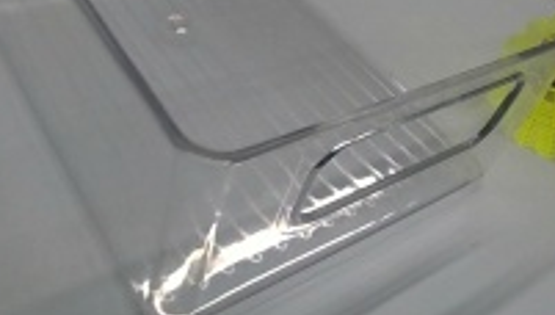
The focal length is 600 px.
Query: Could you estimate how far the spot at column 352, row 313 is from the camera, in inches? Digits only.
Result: 10.3
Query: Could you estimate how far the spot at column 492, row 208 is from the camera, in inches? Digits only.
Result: 12.6
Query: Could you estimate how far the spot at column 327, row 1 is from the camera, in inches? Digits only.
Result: 15.6
